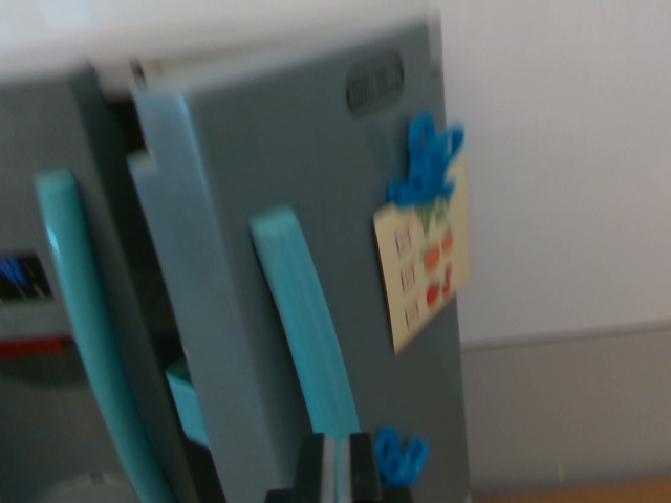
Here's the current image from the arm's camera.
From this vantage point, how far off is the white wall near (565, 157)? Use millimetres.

482 mm.

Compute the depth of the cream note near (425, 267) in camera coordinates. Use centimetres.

31.7 cm.

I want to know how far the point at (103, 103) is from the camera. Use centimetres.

30.4 cm.

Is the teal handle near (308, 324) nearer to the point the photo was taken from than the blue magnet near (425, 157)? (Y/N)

Y.

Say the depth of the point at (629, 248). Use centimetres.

50.6 cm.

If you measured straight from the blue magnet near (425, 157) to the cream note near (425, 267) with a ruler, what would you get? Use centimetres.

5.6 cm.

